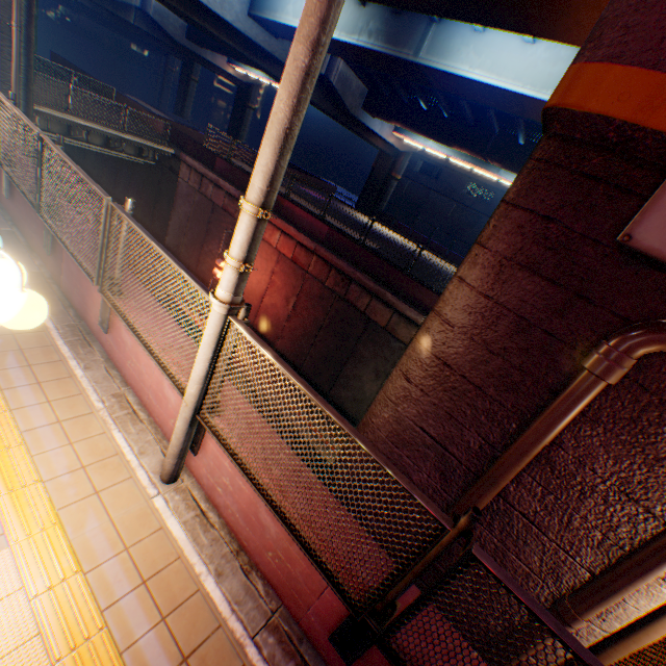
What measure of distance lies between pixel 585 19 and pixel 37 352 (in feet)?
35.9

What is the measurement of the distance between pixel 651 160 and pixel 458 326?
185 cm

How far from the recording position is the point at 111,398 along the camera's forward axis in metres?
4.29

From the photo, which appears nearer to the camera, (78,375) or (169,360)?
(169,360)

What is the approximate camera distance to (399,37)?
1264cm

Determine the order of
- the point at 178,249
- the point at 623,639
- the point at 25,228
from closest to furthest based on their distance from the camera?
the point at 623,639, the point at 25,228, the point at 178,249

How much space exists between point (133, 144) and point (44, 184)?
58.9ft

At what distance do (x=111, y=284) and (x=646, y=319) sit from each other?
5.54 metres

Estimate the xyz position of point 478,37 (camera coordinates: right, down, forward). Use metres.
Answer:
(4.86, -9.88, 11.15)

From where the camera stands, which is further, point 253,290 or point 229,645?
point 253,290

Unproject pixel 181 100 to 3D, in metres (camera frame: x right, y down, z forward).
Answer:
(-24.67, -37.89, 54.25)

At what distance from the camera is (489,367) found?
128 inches

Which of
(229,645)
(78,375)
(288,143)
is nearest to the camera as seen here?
(288,143)

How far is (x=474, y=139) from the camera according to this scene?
849 inches

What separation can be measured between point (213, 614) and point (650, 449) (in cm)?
391

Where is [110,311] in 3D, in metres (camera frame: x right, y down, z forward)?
(-2.96, -0.28, 4.44)

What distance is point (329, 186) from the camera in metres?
39.5

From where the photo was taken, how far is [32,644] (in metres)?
2.37

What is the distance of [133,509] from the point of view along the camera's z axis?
336 centimetres

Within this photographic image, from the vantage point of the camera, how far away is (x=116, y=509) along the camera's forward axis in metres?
3.29

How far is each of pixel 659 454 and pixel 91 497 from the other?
5038mm

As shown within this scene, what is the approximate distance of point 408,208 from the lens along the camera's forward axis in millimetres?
50625

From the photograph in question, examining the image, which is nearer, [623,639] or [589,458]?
[589,458]
